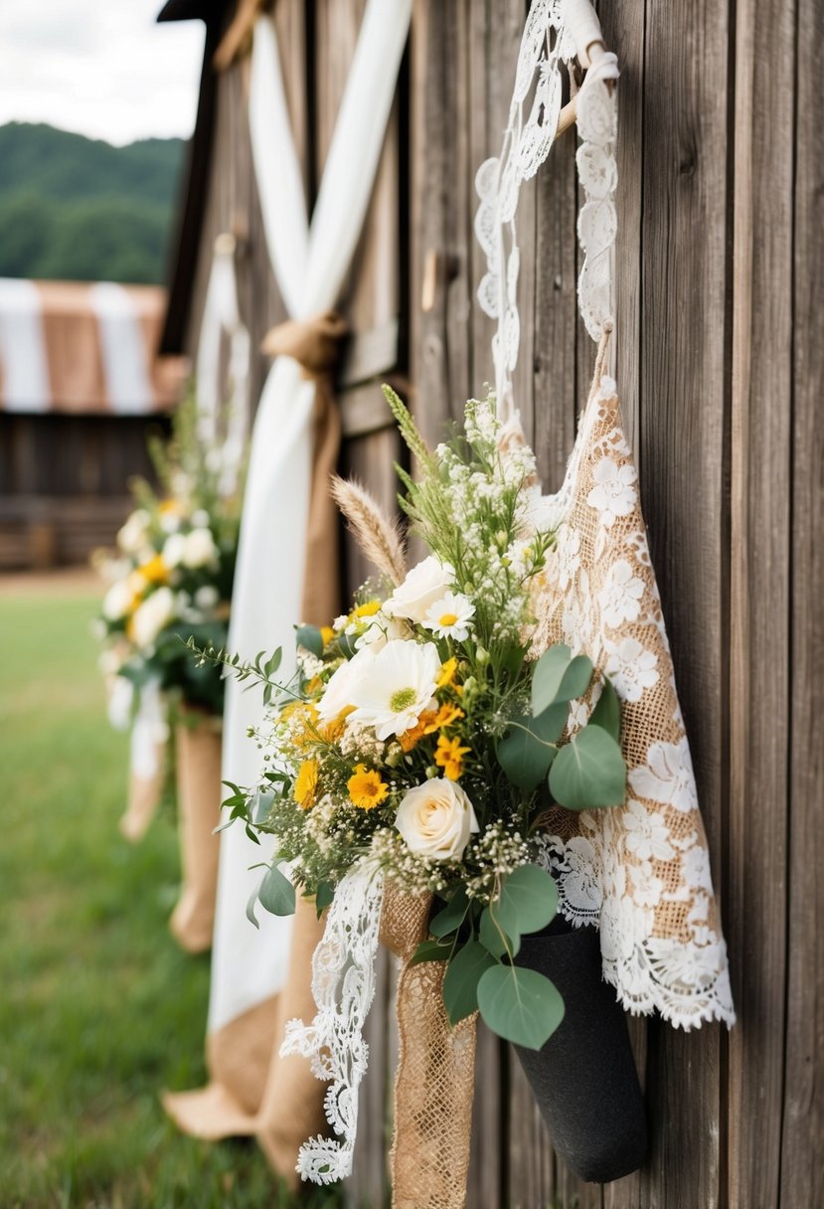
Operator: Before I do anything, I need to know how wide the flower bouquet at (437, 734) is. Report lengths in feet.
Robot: 1 foot.
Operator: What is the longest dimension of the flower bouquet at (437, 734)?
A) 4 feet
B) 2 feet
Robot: B
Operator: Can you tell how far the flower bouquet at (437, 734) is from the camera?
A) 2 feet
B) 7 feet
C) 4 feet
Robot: C
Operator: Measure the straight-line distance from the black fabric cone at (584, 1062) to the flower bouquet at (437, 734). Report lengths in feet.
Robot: 1 foot.
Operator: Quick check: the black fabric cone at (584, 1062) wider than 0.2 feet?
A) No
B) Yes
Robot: B
